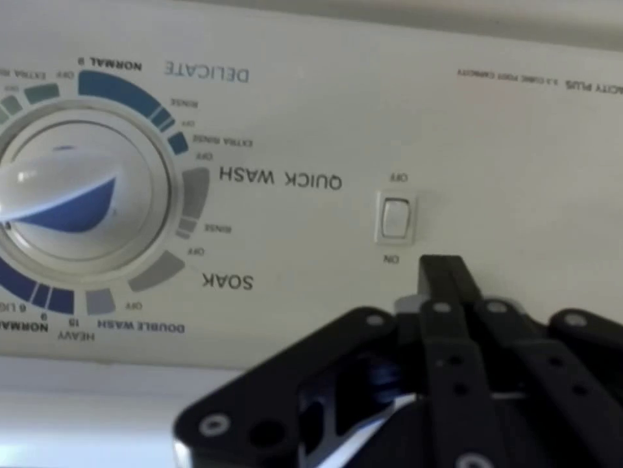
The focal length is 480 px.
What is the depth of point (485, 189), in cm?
19.2
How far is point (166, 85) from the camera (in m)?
0.184
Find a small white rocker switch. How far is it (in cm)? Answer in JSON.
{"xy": [395, 217], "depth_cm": 18.7}
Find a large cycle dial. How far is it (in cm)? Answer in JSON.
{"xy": [73, 192], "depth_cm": 15.1}
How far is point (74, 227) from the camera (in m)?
0.170
